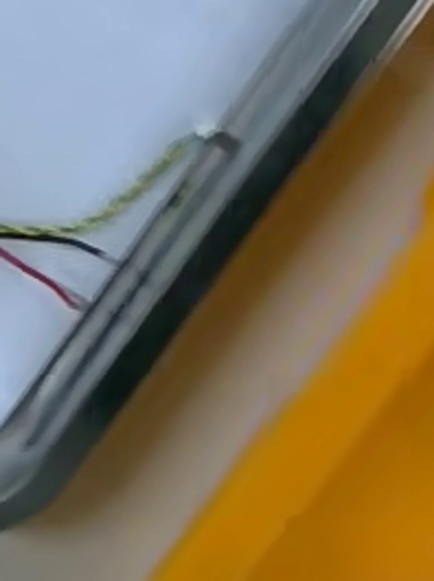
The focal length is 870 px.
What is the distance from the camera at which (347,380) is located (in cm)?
18.4

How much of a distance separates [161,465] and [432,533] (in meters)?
0.084

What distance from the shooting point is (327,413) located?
186 millimetres

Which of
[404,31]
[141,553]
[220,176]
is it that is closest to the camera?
[404,31]

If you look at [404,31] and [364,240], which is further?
[364,240]

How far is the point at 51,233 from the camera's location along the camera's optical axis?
250mm

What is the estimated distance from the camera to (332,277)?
0.247 meters

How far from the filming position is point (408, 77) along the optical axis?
229mm

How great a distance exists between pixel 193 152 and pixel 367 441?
0.322ft

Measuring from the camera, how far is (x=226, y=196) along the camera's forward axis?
0.710ft

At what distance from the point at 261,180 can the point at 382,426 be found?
87 millimetres

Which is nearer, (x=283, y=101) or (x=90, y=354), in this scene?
(x=283, y=101)

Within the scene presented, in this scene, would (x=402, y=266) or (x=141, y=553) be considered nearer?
(x=402, y=266)

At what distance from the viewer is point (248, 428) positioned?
26.2 centimetres

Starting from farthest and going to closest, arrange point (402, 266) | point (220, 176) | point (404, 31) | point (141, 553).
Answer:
point (141, 553)
point (220, 176)
point (404, 31)
point (402, 266)

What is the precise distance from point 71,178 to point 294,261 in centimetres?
6.8

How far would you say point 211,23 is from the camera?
0.229 m

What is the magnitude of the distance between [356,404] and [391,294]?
0.025 metres

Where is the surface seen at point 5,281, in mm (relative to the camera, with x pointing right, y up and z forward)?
(-62, 3, 256)

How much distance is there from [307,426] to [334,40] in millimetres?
91

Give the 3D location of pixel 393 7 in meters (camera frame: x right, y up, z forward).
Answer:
(0.041, 0.066, 0.197)

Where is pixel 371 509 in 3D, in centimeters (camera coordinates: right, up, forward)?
(4.6, -6.5, 26.2)

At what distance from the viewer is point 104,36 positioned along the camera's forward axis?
0.767ft
